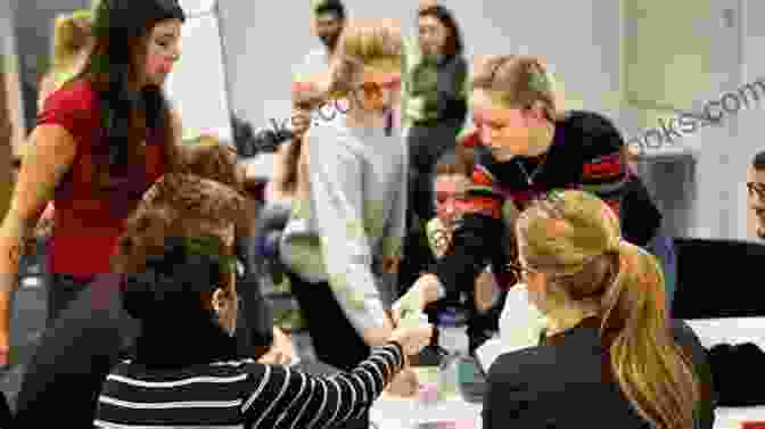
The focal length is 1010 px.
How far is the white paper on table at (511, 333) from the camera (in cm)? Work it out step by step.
Opposite edges: (527, 290), (483, 371)
True size ≈ 19.5 cm
Apparent size = √((527 - 483)² + (371 - 290)²) = 92 px
Depth = focal length · true size / apparent size = 1010 · 19.5 / 92 = 214.1 cm
